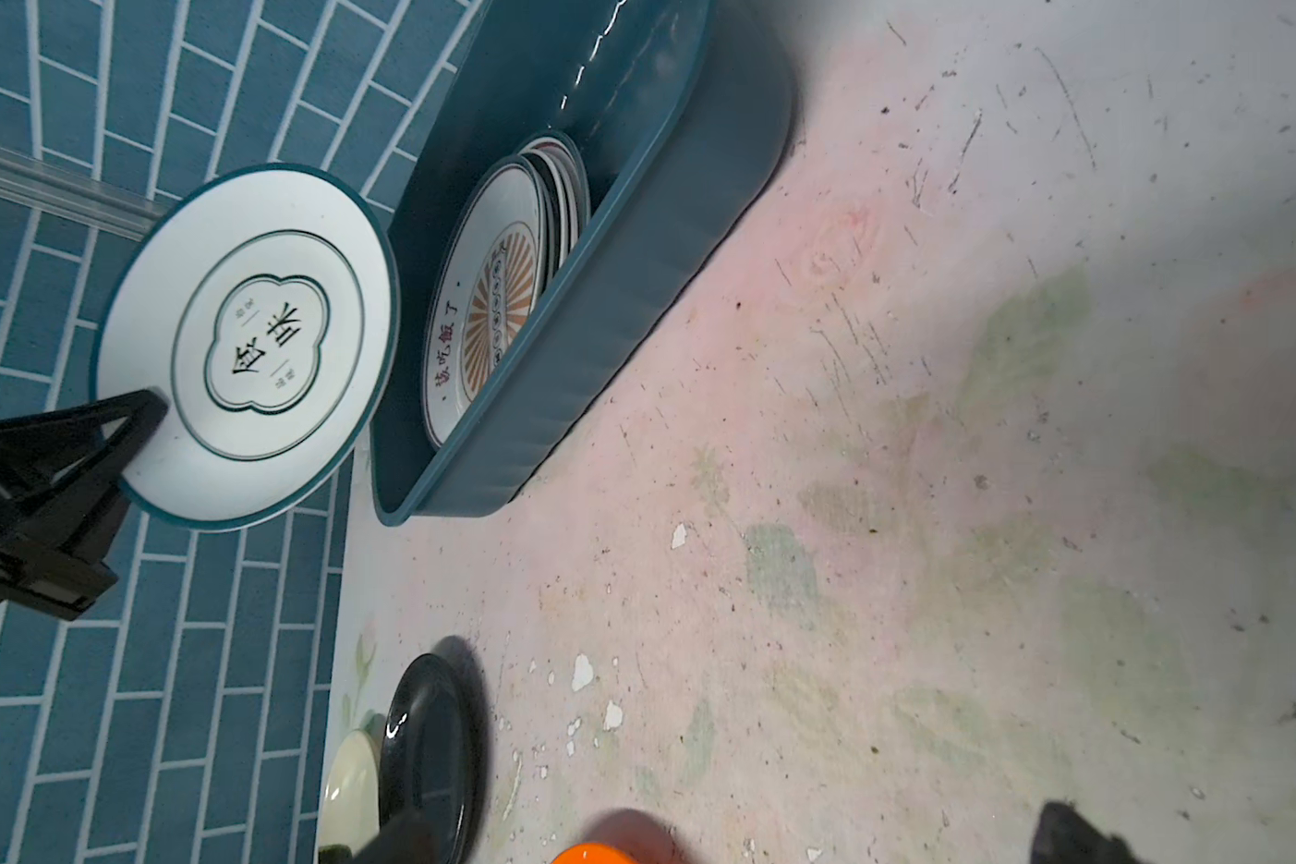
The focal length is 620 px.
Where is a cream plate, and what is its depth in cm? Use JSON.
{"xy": [254, 310], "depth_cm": 33.0}
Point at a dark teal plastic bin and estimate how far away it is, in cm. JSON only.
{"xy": [623, 52], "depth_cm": 40.4}
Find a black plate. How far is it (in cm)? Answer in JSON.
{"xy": [432, 752], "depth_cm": 43.8}
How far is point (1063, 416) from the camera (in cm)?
18.7
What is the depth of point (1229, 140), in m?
0.168
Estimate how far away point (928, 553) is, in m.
0.210
